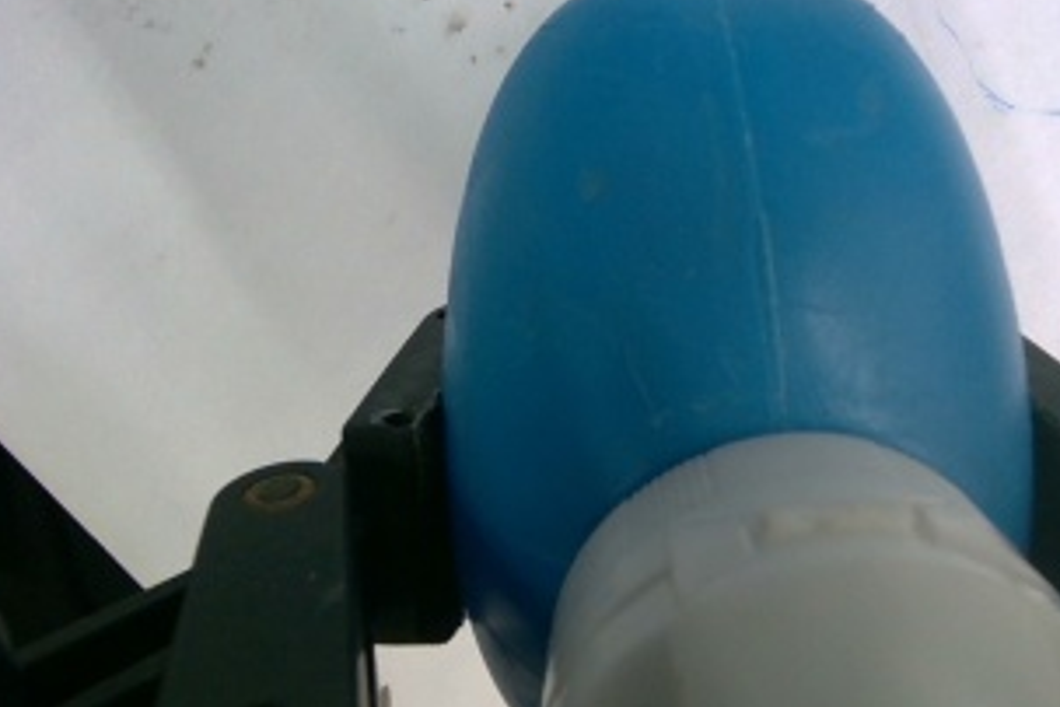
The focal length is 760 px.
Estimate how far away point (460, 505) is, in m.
0.077
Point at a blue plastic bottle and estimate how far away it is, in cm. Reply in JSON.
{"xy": [732, 281], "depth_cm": 6.9}
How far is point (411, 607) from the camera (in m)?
0.078
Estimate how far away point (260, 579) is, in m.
0.061
